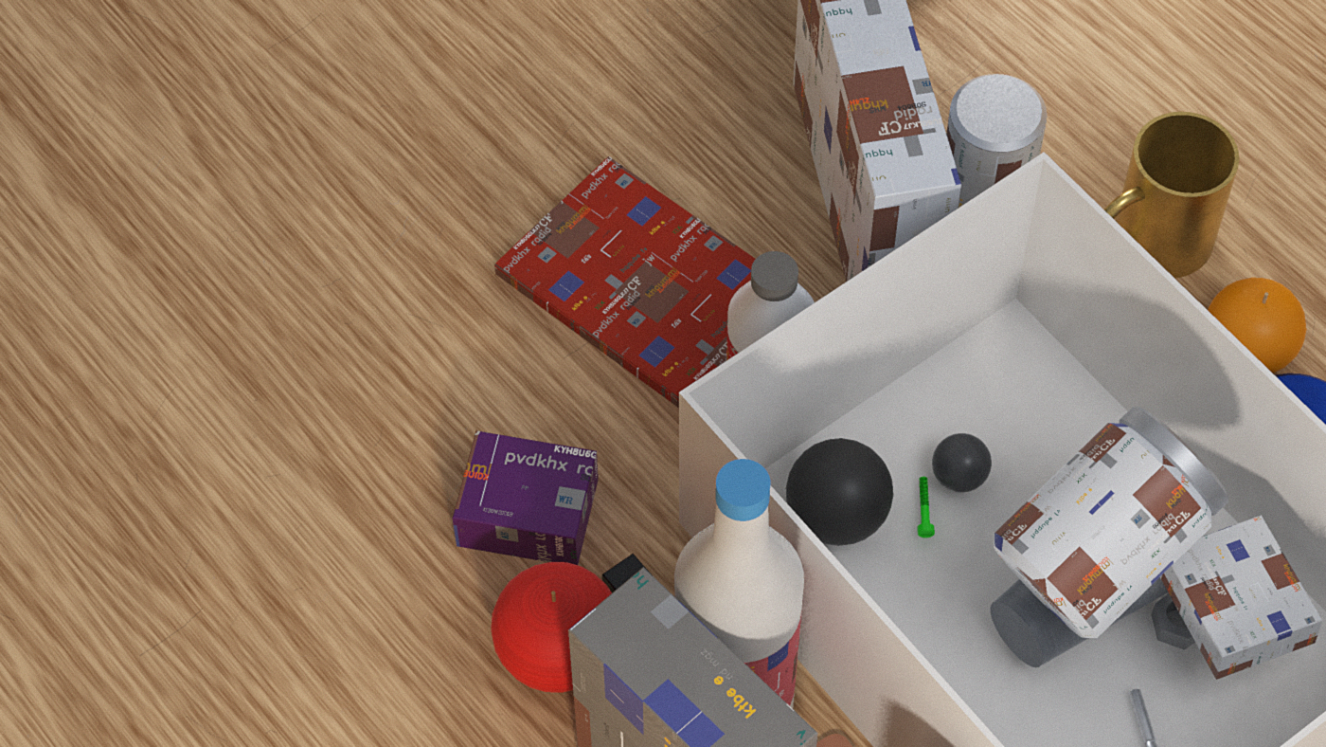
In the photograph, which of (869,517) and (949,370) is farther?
(949,370)

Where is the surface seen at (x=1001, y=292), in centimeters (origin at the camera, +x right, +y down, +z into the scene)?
(23.5, -5.6, 186.5)

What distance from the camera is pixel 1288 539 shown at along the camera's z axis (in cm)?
175.1

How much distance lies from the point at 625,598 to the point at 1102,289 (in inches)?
16.74

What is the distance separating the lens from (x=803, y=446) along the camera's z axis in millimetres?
1829

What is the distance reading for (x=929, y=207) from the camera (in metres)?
1.756

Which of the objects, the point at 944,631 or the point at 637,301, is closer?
the point at 944,631

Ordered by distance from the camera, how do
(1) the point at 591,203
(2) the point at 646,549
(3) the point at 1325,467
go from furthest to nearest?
(1) the point at 591,203 > (2) the point at 646,549 > (3) the point at 1325,467

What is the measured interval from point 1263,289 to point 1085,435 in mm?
156

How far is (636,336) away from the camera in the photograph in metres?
1.863

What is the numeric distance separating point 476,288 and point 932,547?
37.5cm

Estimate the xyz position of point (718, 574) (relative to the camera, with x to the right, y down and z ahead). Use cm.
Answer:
(3.2, 11.5, 153.1)

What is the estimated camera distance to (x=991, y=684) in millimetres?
1736

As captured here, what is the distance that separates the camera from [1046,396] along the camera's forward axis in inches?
72.75

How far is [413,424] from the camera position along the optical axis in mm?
1843

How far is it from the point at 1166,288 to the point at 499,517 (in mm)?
455

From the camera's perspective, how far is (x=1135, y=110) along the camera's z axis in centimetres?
197.8
